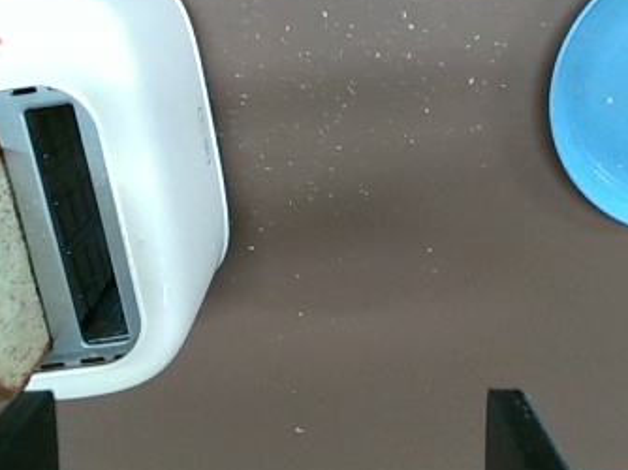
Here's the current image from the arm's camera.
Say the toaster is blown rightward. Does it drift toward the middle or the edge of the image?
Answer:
the middle
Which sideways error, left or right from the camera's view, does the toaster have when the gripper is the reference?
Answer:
left
